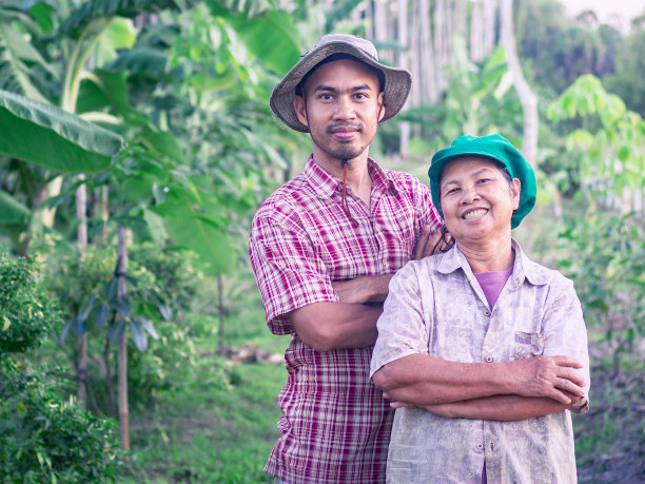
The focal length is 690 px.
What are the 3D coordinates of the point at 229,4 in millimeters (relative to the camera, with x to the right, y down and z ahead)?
(-661, -1681, 4922)

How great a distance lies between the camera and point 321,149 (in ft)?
7.99

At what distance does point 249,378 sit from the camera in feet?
21.8

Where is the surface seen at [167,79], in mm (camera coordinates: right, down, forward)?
(-1397, -1458, 6238)

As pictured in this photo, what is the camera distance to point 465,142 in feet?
6.98

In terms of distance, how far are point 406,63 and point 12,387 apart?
53.3 ft

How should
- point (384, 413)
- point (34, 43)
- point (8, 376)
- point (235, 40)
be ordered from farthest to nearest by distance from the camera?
1. point (34, 43)
2. point (235, 40)
3. point (8, 376)
4. point (384, 413)

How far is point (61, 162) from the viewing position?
3.67 m

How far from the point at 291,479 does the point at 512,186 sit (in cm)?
119

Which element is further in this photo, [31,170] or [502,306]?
[31,170]

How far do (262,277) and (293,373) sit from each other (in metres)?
0.35

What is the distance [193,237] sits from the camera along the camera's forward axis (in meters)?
5.35

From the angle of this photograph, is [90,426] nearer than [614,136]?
Yes

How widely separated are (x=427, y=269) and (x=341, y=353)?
39 centimetres

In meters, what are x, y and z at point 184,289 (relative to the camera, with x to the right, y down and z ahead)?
(-0.99, 0.34, 4.98)

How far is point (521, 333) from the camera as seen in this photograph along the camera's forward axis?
1992 mm

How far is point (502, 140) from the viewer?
2.15 metres

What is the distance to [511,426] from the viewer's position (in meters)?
1.92

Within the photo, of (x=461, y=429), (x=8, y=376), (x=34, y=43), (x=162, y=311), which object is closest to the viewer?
(x=461, y=429)

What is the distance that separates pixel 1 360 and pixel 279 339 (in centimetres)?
569

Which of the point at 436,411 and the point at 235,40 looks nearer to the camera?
the point at 436,411

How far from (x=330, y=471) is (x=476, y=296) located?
74 centimetres

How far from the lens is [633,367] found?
5.04 m
